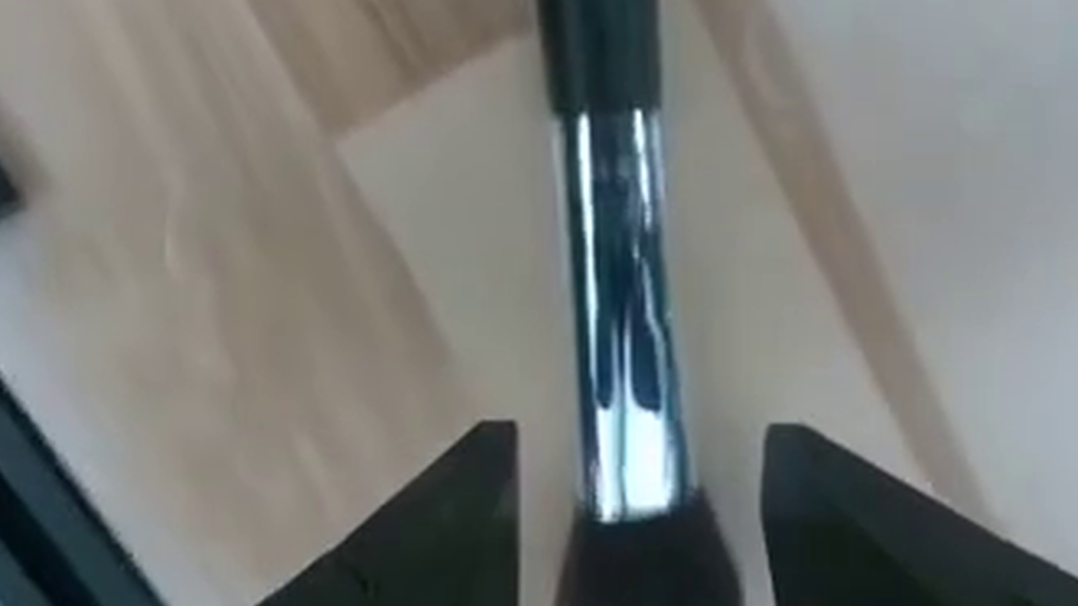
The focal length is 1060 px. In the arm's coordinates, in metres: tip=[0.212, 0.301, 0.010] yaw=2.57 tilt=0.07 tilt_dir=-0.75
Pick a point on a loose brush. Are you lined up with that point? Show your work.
Loose brush: at (604, 174)
Going straight down, the gripper lands at: (641, 426)
Gap right in the picture ≈ -0.005 m
Gap up in the picture ≈ 0.028 m
Picture right, in the arm's axes = (cos(yaw), sin(yaw)) = (cos(2.57), sin(2.57)) = (-0.841, 0.541)
Picture up, in the arm's axes = (-sin(yaw), cos(yaw)) = (-0.541, -0.841)
Move = gap right · picture right + gap up · picture up = -0.005 · (-0.841, 0.541) + 0.028 · (-0.541, -0.841) = (-0.011, -0.026) m
New position = tip + move = (0.212, 0.301) + (-0.011, -0.026) = (0.201, 0.275) m
Distance to move = √((-0.011)² + (-0.026)²) = 0.028 m
Lined up (within 0.02 m)? 0.028 ≥ 0.02, so no
